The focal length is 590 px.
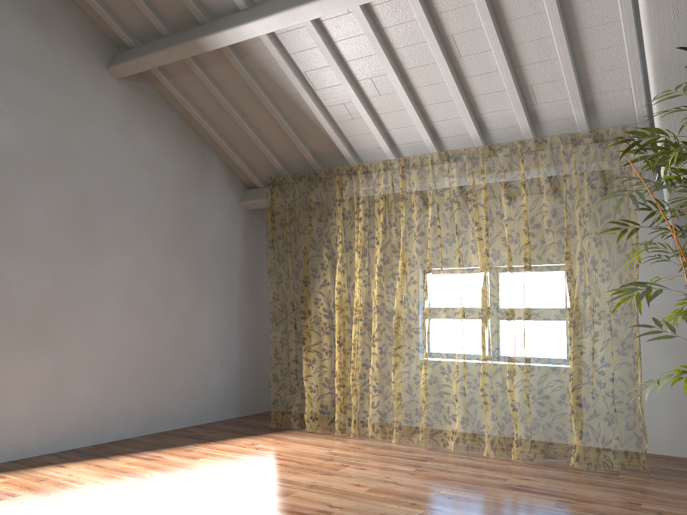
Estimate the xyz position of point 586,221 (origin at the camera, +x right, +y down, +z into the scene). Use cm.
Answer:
(451, -67, 1104)

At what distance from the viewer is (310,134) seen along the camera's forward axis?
5.74 m

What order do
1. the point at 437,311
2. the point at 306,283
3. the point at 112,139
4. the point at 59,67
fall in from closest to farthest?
the point at 59,67
the point at 112,139
the point at 437,311
the point at 306,283

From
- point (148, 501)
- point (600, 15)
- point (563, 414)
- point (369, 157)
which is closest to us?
point (148, 501)

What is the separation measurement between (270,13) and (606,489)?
3979mm

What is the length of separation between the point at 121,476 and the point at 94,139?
9.20 feet

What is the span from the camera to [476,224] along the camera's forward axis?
1959 cm

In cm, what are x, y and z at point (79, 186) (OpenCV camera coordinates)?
(-221, -59, 498)

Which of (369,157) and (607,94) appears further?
(369,157)

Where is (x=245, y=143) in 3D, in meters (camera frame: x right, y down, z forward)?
(-1.01, -1.17, 6.13)

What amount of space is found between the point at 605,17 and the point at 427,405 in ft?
35.1

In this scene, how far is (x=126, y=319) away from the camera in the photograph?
532 centimetres

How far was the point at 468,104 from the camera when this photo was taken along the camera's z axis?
16.0 feet

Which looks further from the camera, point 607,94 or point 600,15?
point 607,94

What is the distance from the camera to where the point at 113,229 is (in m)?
5.24

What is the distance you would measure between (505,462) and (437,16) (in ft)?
11.0

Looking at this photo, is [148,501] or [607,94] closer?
[148,501]

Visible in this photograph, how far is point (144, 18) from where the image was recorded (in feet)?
16.3

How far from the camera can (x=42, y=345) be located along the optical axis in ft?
15.2

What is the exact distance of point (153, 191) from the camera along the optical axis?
18.5 feet

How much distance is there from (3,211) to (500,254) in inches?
408

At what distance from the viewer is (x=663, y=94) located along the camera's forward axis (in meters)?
3.65

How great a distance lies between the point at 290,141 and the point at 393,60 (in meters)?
1.59
